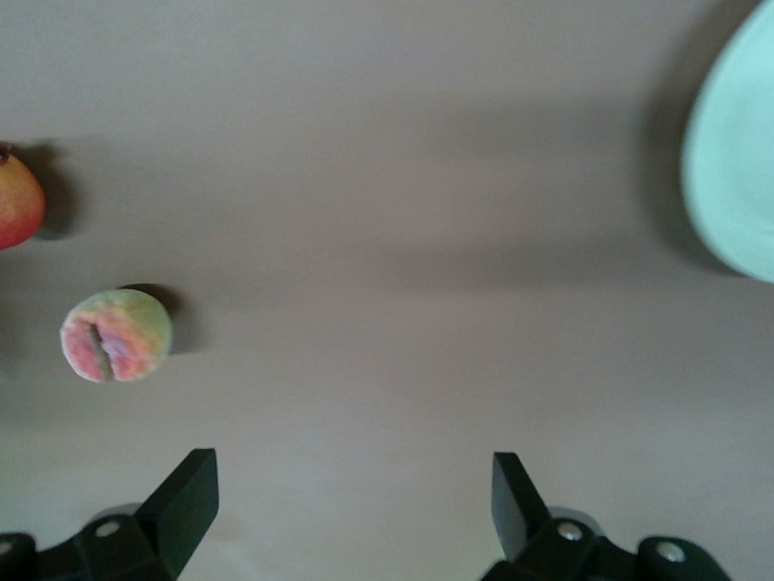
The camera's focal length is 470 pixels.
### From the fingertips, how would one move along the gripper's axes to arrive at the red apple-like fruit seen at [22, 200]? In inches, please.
9.7 inches left, then 4.1 inches up, then 7.1 inches forward

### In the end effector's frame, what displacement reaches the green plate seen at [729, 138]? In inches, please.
9.4 inches right, then 5.7 inches up, then 6.4 inches forward

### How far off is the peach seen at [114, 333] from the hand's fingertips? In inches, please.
10.7 inches

